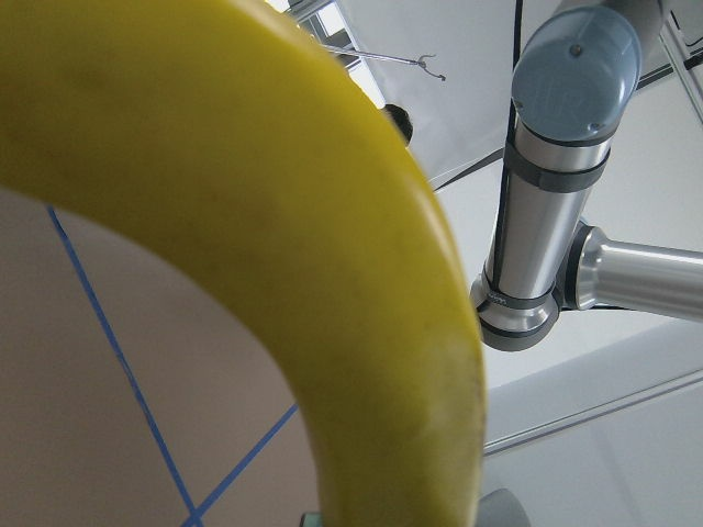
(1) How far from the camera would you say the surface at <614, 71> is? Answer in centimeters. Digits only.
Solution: 32.9
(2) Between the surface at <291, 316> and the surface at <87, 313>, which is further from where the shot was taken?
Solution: surface at <87, 313>
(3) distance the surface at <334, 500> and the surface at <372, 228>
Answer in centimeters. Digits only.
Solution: 7.4
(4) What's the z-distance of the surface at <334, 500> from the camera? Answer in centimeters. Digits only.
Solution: 12.7
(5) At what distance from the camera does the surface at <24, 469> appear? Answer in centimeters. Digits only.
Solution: 39.5
